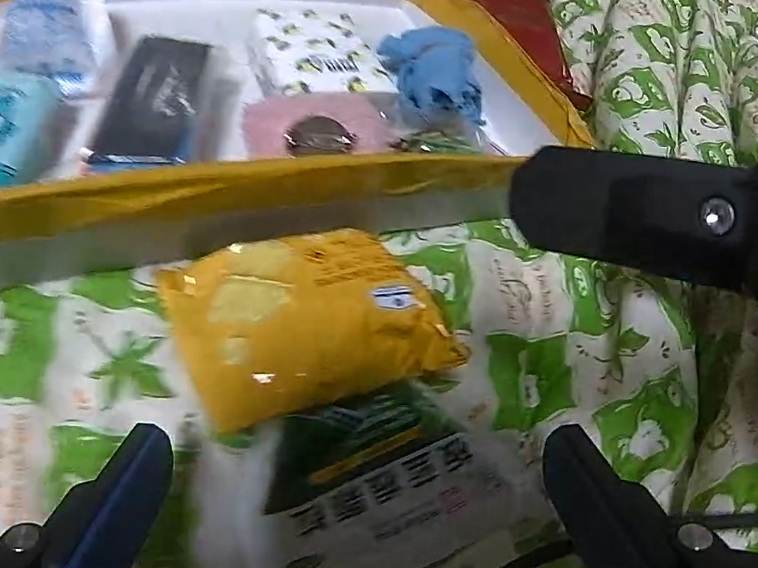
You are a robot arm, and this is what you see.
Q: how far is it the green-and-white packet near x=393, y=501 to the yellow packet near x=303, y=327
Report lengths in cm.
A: 5.1
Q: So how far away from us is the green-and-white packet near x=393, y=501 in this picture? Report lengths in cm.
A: 12.3
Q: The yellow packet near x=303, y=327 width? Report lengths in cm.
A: 7.0
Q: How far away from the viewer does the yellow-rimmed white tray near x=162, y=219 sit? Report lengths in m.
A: 0.133
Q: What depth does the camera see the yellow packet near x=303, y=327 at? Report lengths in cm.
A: 12.6
